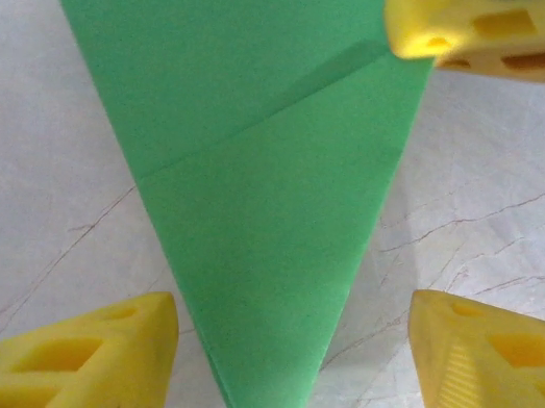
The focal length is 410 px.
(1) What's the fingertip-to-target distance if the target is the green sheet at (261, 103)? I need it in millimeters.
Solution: 54 mm
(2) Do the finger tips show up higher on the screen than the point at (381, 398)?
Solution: yes
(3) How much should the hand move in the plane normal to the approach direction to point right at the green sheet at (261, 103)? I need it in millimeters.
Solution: left: 8 mm; up: 37 mm
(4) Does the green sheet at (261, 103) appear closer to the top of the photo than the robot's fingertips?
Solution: yes
